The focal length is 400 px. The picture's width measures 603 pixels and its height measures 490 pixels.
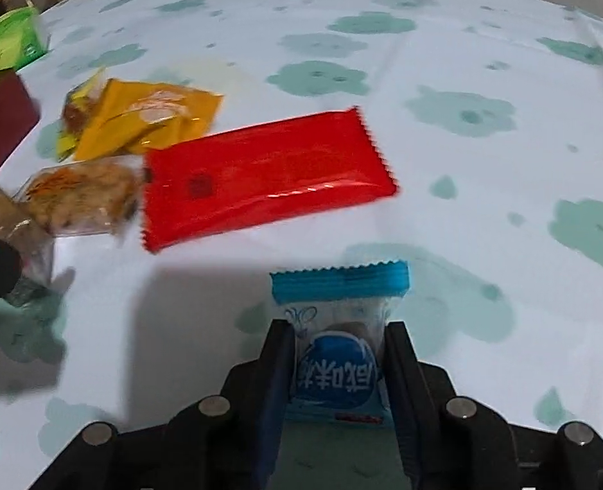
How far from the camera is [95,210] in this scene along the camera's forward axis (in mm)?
165

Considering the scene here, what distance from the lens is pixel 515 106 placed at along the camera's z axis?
20.3 cm

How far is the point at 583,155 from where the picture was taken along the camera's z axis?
0.568 feet

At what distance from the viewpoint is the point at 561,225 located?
149mm

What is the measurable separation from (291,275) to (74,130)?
188 millimetres

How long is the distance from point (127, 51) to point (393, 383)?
1.181ft

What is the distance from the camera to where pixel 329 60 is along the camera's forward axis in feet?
0.817

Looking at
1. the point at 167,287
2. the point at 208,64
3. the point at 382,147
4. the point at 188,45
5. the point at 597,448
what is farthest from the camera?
the point at 188,45

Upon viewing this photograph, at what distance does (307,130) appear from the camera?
0.577 ft

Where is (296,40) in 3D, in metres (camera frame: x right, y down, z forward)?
(-0.006, -0.156, 0.274)

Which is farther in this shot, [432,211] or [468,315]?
[432,211]

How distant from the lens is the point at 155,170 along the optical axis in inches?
6.92

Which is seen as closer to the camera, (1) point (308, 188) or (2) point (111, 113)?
(1) point (308, 188)

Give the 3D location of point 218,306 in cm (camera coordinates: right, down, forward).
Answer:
(-3.2, 2.4, 14.8)

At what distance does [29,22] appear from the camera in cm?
33.3

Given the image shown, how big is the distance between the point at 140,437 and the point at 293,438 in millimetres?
57

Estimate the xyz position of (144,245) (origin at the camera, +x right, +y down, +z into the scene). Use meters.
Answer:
(-0.071, 0.001, 0.169)

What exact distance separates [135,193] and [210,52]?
16.3 cm

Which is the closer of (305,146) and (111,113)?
(305,146)

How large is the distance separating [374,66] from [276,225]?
0.143 meters

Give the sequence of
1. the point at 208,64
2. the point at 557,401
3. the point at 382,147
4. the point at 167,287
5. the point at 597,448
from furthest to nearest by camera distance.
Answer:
the point at 208,64, the point at 382,147, the point at 167,287, the point at 557,401, the point at 597,448

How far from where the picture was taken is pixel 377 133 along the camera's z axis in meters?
0.196

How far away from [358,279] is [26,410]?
5.82 inches
